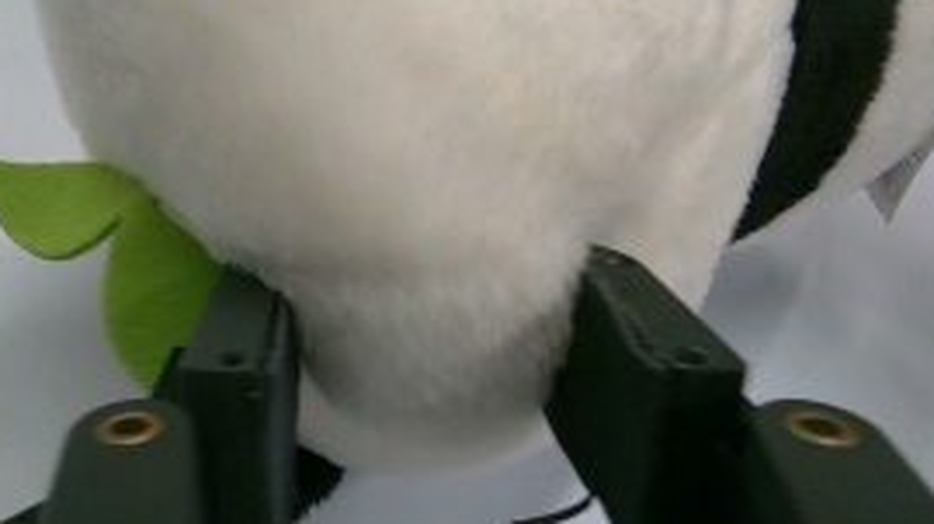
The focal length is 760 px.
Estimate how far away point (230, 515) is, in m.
0.074
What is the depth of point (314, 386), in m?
0.096
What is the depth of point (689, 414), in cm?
6.9
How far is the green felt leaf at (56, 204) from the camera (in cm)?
9.8
